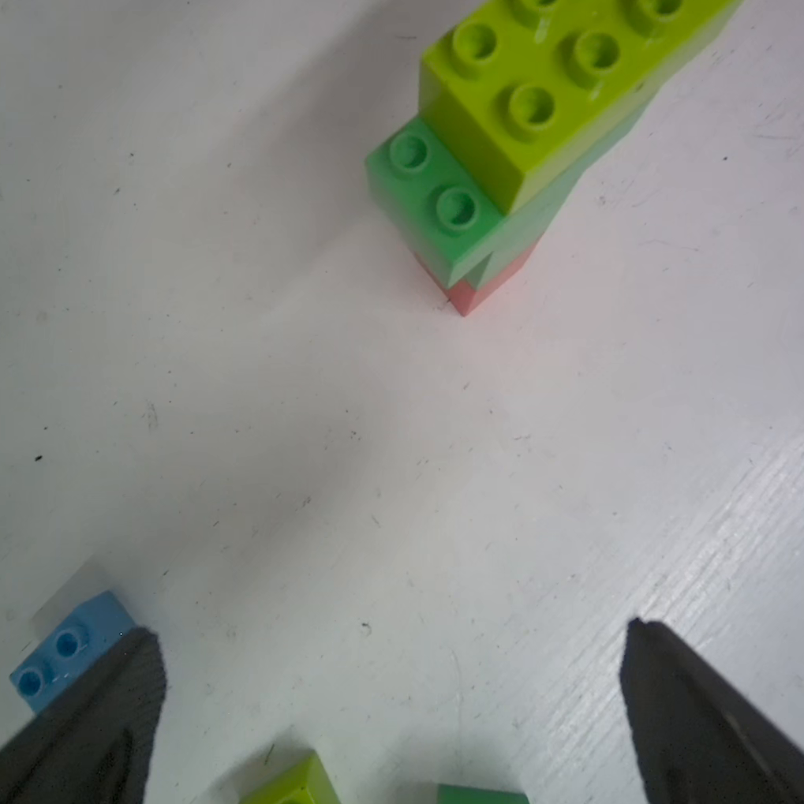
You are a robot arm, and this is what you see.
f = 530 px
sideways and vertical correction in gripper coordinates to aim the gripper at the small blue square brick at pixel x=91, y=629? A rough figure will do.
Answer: To line the gripper up with the small blue square brick at pixel x=91, y=629 in its own frame, it should move 105 mm to the left and 72 mm down.
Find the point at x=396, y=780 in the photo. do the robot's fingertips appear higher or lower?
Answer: The robot's fingertips are higher in the photo.
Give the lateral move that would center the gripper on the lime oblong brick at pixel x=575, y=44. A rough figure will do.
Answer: Measured sideways from the fingers, the position of the lime oblong brick at pixel x=575, y=44 is 33 mm to the right.
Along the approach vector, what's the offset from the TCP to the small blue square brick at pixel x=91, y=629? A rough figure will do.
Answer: To be level with the small blue square brick at pixel x=91, y=629, the gripper must still advance 58 mm.
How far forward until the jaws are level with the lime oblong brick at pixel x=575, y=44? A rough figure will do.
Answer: Moving straight along its axis, the tool tip reaches the level of the lime oblong brick at pixel x=575, y=44 after 52 mm.
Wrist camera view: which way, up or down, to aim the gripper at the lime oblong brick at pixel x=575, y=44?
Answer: Going by the hand-eye camera, the hand must shift toward the lime oblong brick at pixel x=575, y=44 up.
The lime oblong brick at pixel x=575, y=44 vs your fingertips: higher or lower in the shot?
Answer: The lime oblong brick at pixel x=575, y=44 is higher in the shot.
